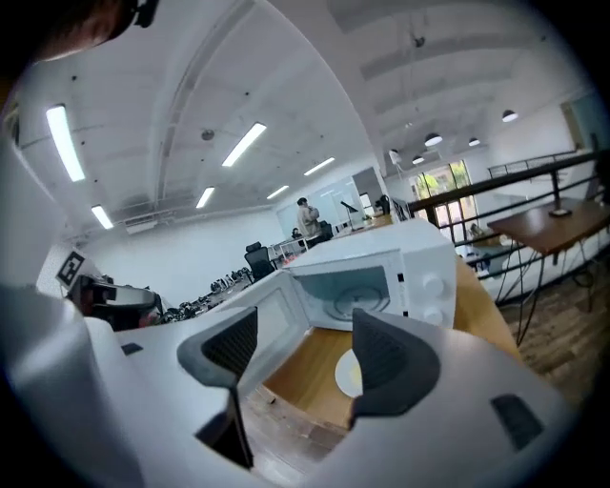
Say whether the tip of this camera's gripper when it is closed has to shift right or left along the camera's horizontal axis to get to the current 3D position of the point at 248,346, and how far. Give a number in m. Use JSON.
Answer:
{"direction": "left", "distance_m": 0.027}

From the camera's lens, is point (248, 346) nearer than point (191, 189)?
Yes

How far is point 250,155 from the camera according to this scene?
11.411 feet

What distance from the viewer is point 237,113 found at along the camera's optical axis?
2058mm

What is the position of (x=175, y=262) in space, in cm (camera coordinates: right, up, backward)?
(-422.4, -69.7, -371.2)

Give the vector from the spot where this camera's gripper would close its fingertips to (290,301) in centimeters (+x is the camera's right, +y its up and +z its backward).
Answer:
(-4.1, -13.5, -31.7)

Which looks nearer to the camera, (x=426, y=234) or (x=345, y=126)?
(x=426, y=234)

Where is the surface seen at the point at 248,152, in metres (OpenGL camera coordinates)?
(-1.531, 2.357, -3.334)

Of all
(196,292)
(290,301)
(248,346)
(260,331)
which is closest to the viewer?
(248,346)

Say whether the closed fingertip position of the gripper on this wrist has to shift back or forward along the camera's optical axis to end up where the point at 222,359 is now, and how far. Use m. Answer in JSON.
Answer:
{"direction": "back", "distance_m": 0.055}

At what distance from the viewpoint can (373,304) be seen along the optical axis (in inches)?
16.50

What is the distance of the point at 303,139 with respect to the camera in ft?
11.685

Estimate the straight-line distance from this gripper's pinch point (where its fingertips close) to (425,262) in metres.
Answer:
0.245

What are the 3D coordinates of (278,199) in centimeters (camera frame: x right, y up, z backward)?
(-121.7, 188.2, -629.8)

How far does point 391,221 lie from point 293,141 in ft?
10.942

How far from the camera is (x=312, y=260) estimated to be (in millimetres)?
417

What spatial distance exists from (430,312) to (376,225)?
2.076 meters

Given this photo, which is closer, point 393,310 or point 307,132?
point 393,310

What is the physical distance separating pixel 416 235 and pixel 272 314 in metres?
0.416

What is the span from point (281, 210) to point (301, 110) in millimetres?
4228

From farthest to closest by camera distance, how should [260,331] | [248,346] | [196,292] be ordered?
[196,292], [260,331], [248,346]

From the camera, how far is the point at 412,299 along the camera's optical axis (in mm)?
250

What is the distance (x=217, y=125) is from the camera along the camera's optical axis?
2.102m

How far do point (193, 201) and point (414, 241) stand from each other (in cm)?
581.5

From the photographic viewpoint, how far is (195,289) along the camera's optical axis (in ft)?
13.013

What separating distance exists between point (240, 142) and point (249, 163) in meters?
2.014

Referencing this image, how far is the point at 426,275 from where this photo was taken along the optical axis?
0.215m
